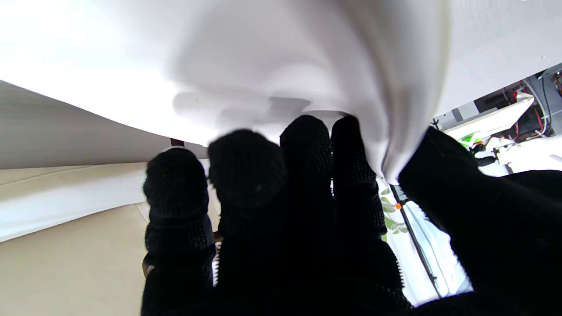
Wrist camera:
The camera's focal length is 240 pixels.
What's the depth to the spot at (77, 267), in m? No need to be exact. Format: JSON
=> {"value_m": 0.34}
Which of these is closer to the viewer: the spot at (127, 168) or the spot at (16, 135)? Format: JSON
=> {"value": "spot at (16, 135)"}
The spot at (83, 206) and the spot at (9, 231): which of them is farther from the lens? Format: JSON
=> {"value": "spot at (83, 206)"}
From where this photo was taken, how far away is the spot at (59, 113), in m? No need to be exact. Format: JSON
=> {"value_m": 0.24}
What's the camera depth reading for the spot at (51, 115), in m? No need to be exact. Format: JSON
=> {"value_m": 0.24}
